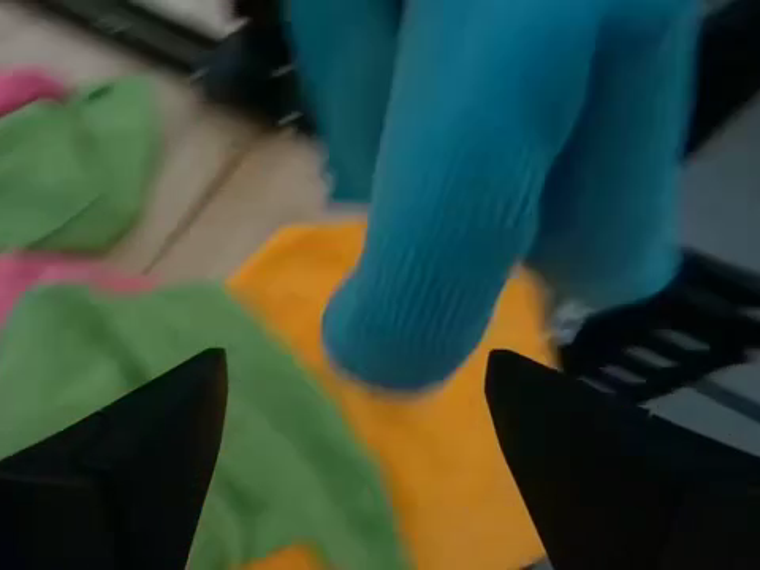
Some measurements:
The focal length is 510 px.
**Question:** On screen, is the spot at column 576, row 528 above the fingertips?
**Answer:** No

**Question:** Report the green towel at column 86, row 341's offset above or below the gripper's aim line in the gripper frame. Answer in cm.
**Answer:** Down 9.0 cm

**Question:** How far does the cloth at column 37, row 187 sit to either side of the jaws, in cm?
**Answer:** Left 24.3 cm

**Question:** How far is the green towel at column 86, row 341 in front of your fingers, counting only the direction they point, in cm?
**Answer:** 20.5 cm

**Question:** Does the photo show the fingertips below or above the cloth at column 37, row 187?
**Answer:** Below

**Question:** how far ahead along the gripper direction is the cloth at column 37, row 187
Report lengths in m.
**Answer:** 0.322 m

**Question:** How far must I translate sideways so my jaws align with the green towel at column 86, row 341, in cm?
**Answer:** Left 16.4 cm

